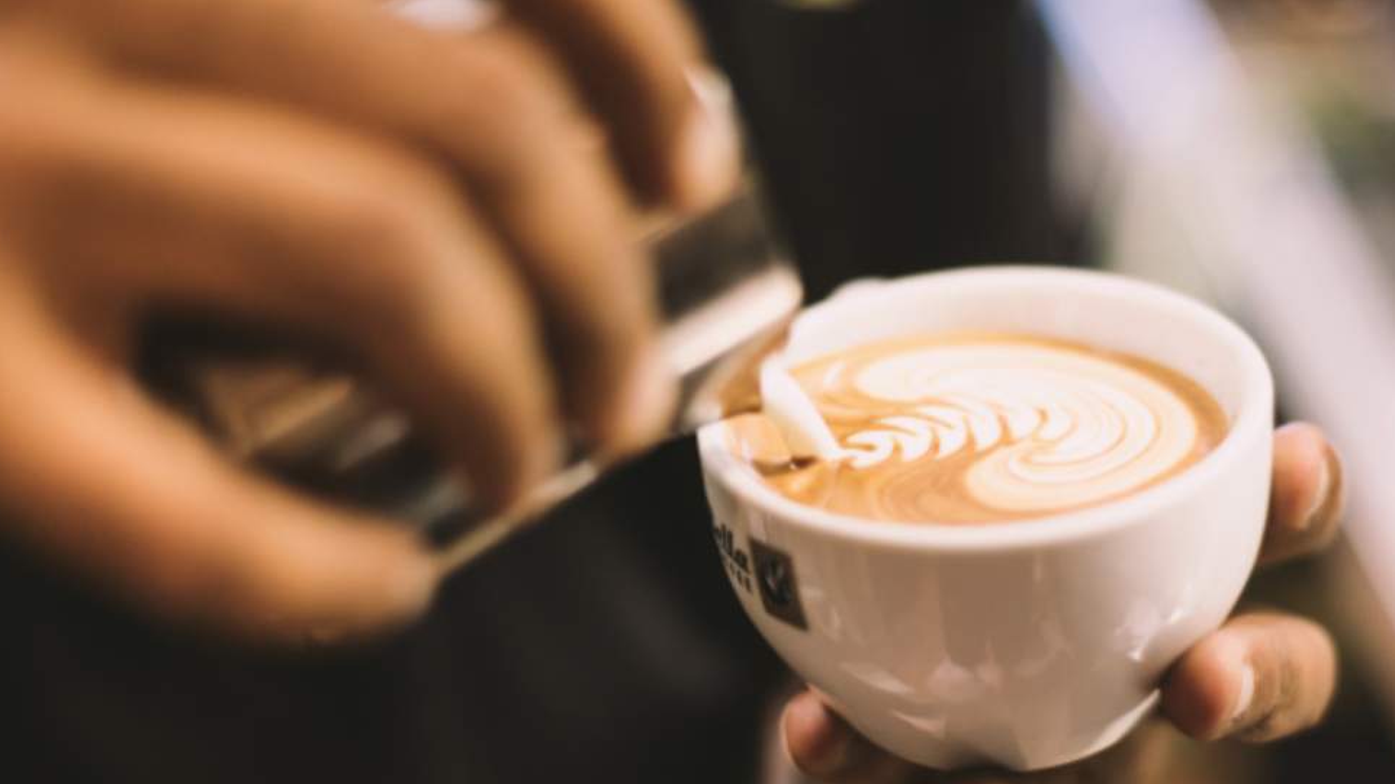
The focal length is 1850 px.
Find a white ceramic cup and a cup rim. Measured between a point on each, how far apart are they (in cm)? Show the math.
White ceramic cup: pixel (1008, 585), depth: about 29.4 cm
Cup rim: pixel (1051, 521), depth: about 29.7 cm
Difference across the image: about 1.2 cm
Depth difference = 29.7 - 29.4 = 0.3 cm
Total distance = sqrt(difference across the image^2 + depth difference^2) = sqrt(1.2^2 + 0.3^2) = 1.2 cm
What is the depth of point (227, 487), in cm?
24.2
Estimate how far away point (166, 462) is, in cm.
23.8
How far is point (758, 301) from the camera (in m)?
0.297
